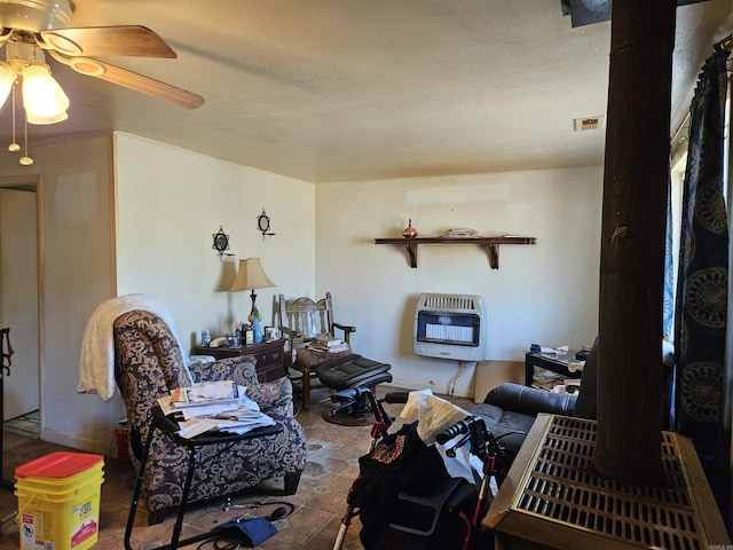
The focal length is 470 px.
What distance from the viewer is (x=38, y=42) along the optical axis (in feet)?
5.05

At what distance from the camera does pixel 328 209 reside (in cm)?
544

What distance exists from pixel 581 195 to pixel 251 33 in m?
3.54

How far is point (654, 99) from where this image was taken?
1.18 metres

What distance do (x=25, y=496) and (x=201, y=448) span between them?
78 cm

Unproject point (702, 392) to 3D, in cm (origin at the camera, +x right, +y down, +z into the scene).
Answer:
(116, 40, 162)

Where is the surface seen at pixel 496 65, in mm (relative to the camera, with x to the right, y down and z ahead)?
(555, -892, 2006)

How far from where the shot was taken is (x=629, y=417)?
4.10 ft

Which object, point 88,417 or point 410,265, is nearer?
point 88,417

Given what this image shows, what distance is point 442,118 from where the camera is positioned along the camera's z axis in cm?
280

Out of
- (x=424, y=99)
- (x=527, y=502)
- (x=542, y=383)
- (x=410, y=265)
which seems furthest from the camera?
(x=410, y=265)

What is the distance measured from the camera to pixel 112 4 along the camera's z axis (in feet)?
4.99

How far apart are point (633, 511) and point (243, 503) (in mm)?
2199

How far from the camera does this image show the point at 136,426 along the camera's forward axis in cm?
247

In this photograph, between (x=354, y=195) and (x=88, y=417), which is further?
(x=354, y=195)

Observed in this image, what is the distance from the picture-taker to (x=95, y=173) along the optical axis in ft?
10.6

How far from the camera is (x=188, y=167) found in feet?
12.3

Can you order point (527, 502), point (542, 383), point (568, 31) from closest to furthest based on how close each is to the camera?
point (527, 502)
point (568, 31)
point (542, 383)

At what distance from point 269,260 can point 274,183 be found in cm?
79

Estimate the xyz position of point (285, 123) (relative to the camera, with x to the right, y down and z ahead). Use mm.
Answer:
(-502, -944, 2924)

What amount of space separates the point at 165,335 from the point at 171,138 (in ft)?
5.16

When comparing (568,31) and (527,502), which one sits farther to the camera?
(568,31)

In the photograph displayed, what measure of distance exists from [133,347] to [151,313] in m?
0.21
